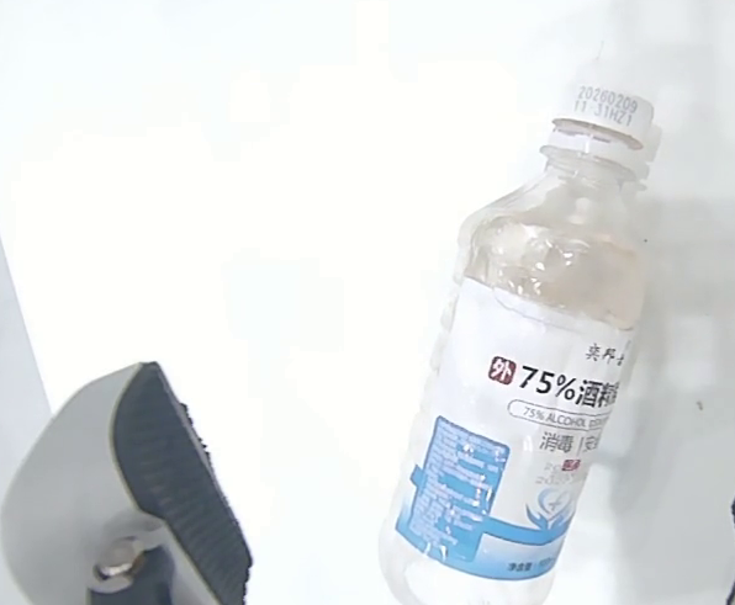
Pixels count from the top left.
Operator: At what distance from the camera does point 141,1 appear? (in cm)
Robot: About 26.0 cm
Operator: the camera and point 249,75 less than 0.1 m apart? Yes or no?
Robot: No
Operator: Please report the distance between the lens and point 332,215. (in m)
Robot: About 0.246 m
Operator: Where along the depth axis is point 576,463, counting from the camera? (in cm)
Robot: About 17.1 cm
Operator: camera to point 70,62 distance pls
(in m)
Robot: About 0.275 m
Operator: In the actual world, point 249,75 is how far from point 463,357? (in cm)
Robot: About 14.7 cm
